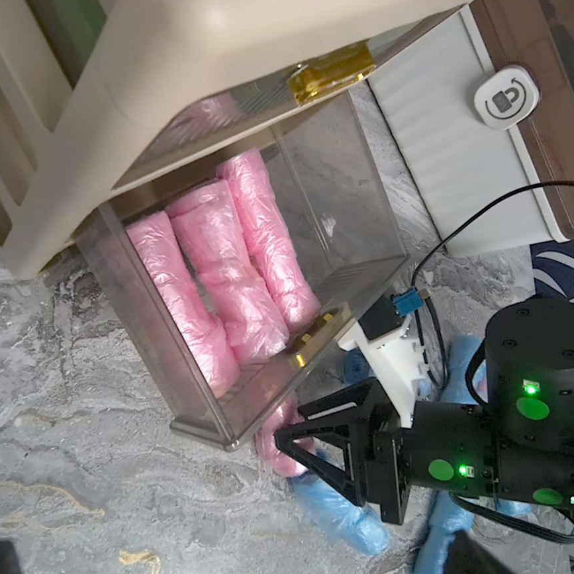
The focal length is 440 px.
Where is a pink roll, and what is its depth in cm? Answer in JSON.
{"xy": [150, 232], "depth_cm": 24.3}
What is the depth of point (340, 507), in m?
0.383
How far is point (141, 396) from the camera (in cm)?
33.5
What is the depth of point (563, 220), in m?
0.475
